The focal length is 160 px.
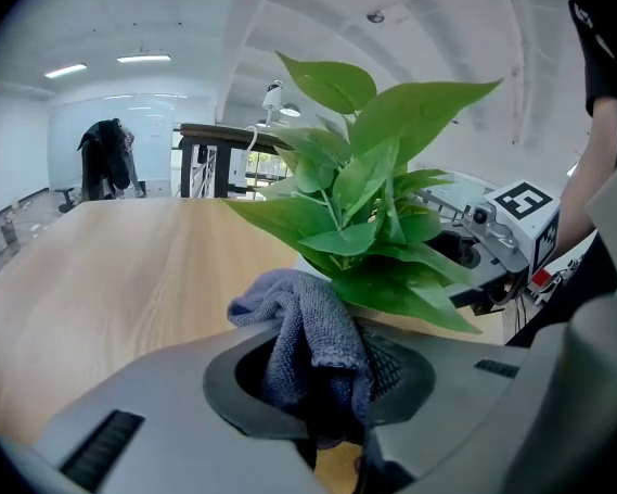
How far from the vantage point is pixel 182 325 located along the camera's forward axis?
144 mm

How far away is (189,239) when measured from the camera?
28.6 cm

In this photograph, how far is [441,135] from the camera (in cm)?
319.8

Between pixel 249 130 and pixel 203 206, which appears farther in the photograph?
pixel 249 130

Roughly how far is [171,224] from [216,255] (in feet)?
0.610

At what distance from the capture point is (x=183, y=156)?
0.502 meters

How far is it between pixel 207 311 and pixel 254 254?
137mm

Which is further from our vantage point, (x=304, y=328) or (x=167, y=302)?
(x=167, y=302)

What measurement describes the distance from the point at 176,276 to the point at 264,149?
24.98 inches

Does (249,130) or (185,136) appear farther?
(249,130)

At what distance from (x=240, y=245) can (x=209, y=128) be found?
0.533m

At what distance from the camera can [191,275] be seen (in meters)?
0.209

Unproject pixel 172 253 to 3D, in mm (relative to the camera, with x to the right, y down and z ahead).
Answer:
(-232, 13, 237)

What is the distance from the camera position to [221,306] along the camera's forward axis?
7.08 inches

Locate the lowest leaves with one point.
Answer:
(397, 289)

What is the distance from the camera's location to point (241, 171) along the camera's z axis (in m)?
0.650

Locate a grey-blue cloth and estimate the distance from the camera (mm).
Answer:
(307, 330), 83 mm

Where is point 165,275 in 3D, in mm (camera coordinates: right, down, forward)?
(-206, 42, 193)

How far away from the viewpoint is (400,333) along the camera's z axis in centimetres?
7.8
